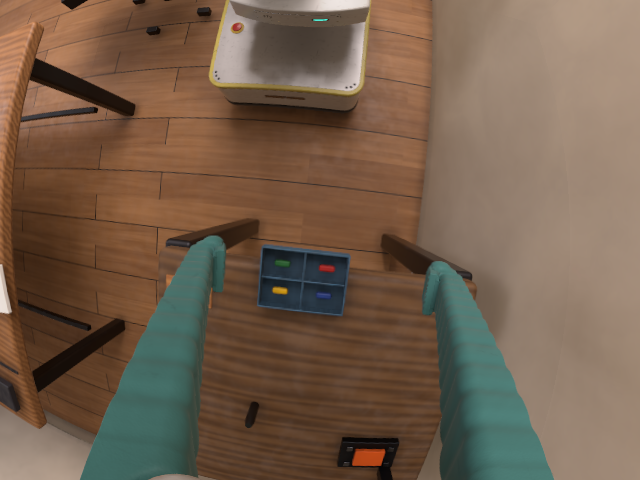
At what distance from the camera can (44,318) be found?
132.9 centimetres

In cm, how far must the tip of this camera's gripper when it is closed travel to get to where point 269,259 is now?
23.2

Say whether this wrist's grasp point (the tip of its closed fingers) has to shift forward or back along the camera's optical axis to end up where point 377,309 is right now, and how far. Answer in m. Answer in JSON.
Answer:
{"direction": "forward", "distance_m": 0.228}

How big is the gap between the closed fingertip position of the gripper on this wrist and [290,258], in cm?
22.1

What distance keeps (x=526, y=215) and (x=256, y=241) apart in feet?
3.24

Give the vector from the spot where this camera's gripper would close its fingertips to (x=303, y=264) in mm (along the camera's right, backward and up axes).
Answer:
(-32, -215, -8)

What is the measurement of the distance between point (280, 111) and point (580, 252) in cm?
113.3

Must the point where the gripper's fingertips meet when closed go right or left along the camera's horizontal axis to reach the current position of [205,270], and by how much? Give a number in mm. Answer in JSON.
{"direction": "left", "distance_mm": 82}

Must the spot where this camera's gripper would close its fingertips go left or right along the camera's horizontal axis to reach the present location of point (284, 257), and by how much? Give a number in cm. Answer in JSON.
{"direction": "left", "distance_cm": 6.3}

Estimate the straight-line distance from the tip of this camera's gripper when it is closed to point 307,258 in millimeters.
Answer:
216

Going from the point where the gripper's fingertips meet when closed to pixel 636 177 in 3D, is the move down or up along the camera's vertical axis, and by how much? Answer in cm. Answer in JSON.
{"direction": "up", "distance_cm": 11.3}

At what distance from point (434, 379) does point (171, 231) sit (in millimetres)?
1159

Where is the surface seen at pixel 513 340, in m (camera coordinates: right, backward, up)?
(0.380, -0.525, -0.198)

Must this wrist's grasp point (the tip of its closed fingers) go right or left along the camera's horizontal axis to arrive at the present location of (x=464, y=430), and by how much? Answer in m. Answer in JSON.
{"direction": "right", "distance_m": 0.036}

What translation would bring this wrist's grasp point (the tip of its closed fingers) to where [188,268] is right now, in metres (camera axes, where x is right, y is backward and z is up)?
(-0.091, 0.106, 0.013)

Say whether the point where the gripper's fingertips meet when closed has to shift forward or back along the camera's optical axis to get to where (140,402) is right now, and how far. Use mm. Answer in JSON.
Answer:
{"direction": "back", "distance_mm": 237}

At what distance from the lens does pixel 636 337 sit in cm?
24.0

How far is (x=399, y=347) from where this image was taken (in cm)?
53.8

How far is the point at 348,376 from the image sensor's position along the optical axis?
546 mm

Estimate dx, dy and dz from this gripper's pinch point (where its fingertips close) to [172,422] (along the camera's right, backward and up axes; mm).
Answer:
(-40, 241, -11)
